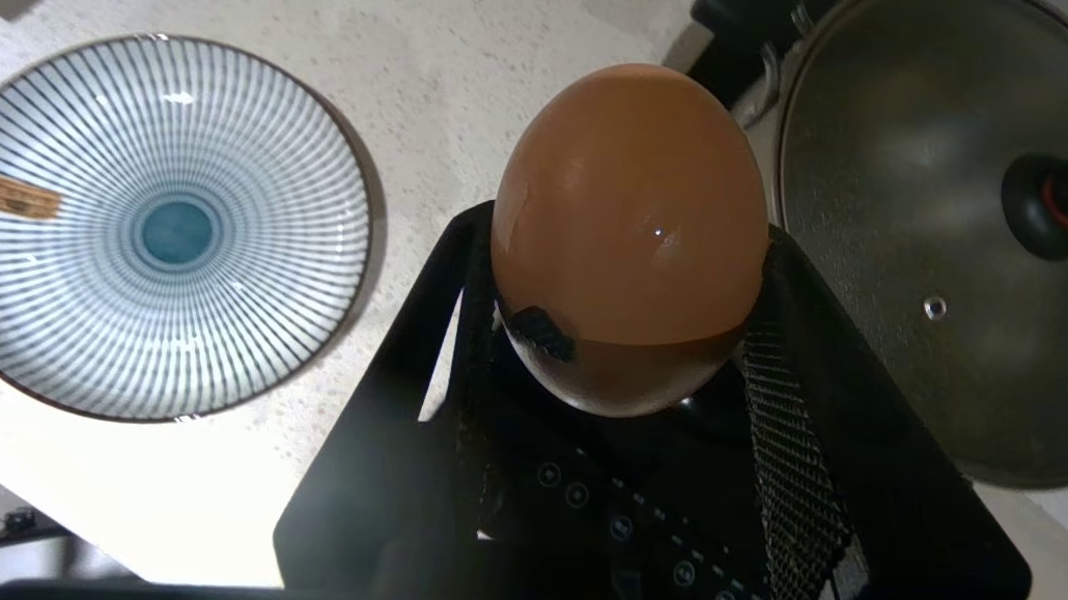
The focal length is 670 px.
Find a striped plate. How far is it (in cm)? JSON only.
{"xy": [147, 226], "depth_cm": 30.9}
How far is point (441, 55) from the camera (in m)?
0.363
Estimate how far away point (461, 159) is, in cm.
35.5
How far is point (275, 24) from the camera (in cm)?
34.6
